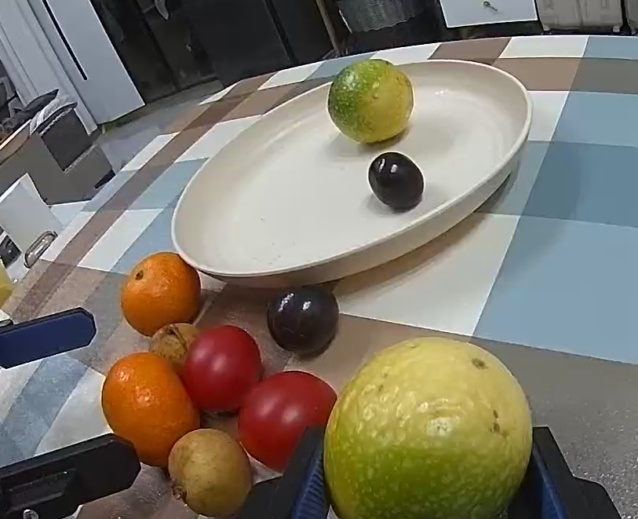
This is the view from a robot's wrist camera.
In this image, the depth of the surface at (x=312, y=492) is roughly 9.4 cm.
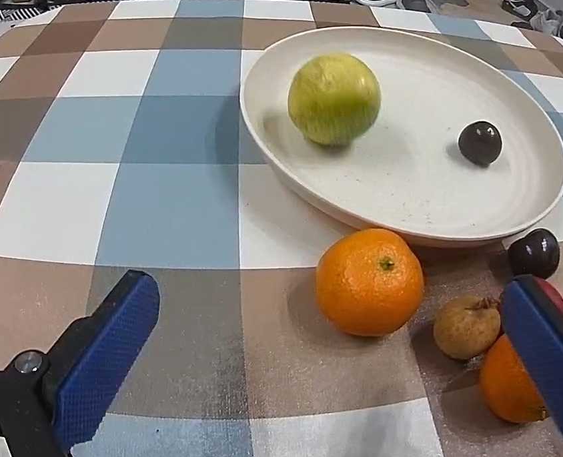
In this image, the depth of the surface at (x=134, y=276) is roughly 10.9 cm.
